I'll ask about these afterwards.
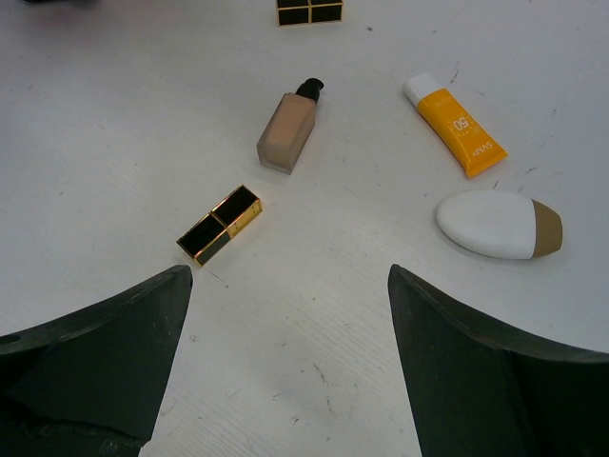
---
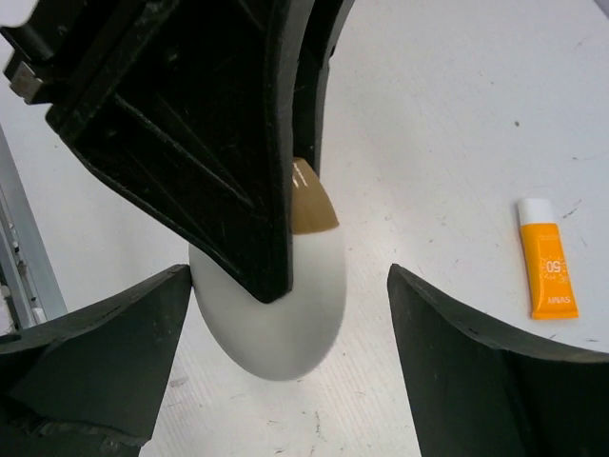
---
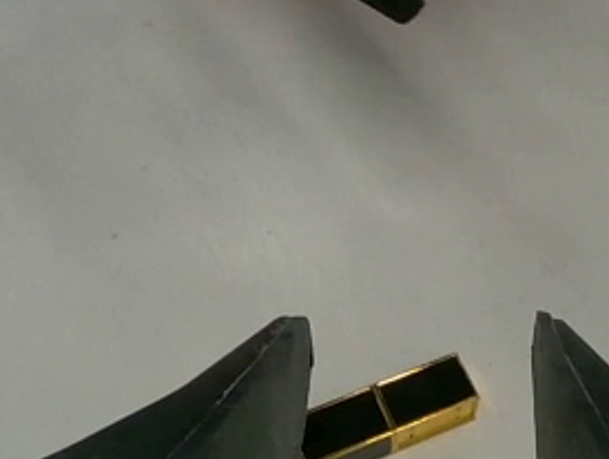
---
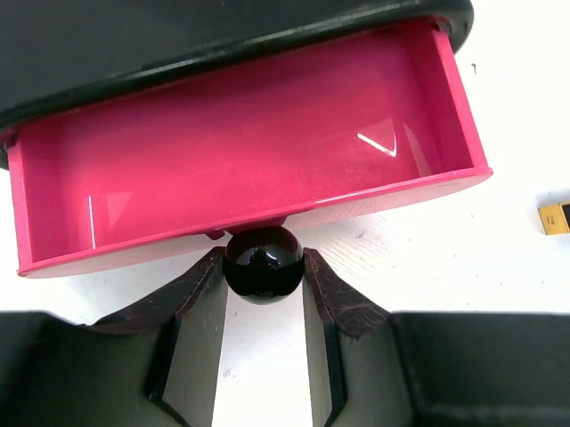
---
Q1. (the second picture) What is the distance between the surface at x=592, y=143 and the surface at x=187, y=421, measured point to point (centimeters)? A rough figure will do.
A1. 50 centimetres.

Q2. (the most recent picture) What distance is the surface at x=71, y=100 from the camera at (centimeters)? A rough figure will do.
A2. 11 centimetres.

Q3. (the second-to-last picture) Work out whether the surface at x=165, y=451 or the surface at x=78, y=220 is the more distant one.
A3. The surface at x=78, y=220.

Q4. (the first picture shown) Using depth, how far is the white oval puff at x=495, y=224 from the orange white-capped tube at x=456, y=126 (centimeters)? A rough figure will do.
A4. 10 centimetres.

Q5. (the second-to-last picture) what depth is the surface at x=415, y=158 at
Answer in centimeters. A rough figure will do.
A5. 44 centimetres.

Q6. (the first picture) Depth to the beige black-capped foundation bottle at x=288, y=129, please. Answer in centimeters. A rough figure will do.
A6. 33 centimetres.

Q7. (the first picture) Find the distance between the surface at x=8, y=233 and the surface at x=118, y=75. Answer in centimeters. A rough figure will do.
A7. 19 centimetres.

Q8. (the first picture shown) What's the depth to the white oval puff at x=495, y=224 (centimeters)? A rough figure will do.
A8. 30 centimetres.

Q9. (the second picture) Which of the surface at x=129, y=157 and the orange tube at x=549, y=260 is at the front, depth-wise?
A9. The surface at x=129, y=157.

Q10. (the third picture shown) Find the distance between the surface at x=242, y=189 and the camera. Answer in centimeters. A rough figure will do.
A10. 44 centimetres.

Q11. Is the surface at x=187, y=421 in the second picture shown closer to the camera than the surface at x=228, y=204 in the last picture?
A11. No.

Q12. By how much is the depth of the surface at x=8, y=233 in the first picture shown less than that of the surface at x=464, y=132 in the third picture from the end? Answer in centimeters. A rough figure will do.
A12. 7 centimetres.

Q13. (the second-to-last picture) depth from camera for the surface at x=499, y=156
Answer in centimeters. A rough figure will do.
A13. 43 centimetres.

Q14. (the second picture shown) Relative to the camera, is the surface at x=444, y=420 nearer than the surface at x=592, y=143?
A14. Yes.

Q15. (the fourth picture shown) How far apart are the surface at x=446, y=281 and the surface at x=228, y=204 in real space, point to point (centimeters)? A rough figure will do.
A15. 20 centimetres.

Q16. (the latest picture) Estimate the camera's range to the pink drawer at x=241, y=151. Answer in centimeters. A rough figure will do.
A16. 16 centimetres.

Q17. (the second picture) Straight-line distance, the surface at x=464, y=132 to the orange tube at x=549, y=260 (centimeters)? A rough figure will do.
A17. 15 centimetres.

